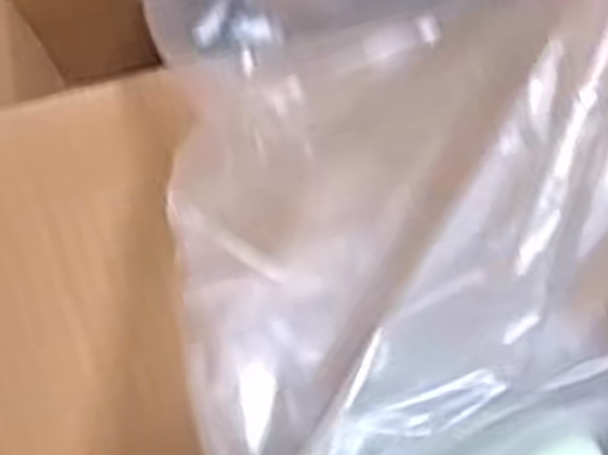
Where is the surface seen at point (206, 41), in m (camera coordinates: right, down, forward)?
(-0.030, -0.059, 0.410)

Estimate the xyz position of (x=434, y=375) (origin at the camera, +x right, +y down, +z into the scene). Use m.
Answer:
(0.037, 0.042, 0.357)

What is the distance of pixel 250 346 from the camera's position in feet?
1.366

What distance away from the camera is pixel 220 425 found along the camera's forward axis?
1.331 ft

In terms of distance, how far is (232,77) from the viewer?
16.21 inches

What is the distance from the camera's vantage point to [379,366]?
1.176ft

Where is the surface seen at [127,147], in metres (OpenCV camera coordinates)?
(-0.064, -0.030, 0.485)

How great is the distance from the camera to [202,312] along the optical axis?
41.8cm

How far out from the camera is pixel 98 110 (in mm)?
480

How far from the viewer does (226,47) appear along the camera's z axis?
41.1 centimetres

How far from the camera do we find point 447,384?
35.6 cm

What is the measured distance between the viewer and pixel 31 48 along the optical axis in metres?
0.634
